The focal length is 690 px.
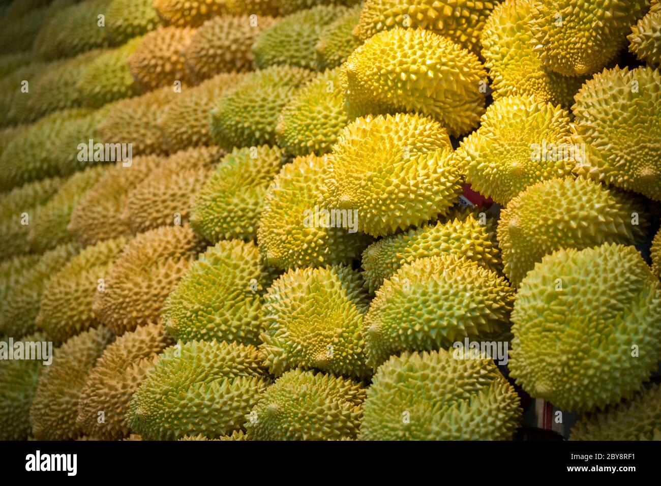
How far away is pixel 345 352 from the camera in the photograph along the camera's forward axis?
2344 mm

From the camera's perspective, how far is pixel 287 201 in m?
2.63

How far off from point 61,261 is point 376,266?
1.92m

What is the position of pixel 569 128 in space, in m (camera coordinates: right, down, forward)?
(0.75, -0.36, 2.15)

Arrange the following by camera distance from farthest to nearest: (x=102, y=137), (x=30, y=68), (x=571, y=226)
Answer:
(x=30, y=68) > (x=102, y=137) > (x=571, y=226)

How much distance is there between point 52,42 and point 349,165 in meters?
2.83

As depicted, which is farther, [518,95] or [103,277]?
[103,277]

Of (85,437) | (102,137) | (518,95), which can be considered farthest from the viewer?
(102,137)

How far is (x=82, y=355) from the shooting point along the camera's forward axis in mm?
3127

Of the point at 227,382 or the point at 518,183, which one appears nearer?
the point at 518,183

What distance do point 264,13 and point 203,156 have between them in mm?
817

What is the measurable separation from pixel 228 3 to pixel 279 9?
282 mm

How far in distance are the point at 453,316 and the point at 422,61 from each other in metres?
0.90

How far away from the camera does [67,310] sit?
324 centimetres

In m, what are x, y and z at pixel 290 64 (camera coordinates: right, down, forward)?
(-0.18, -0.81, 3.13)

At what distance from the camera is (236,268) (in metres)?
2.75

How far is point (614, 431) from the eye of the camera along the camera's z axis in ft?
6.03

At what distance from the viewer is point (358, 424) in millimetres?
2307

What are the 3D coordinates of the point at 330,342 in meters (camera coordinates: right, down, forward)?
(0.00, 0.34, 2.35)

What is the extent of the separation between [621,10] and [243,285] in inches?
64.1

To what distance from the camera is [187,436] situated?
98.5 inches

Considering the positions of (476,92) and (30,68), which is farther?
(30,68)

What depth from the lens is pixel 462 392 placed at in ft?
6.63
